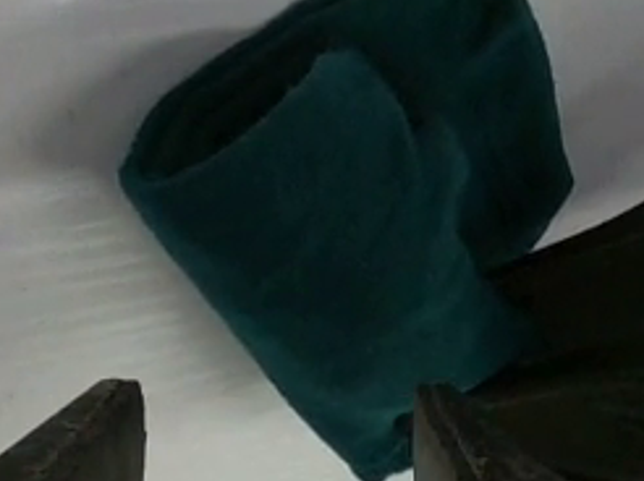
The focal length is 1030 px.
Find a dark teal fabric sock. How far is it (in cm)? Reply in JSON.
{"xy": [336, 179], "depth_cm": 16.6}
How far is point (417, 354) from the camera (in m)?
0.18
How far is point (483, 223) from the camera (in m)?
0.21
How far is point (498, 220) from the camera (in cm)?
21.1
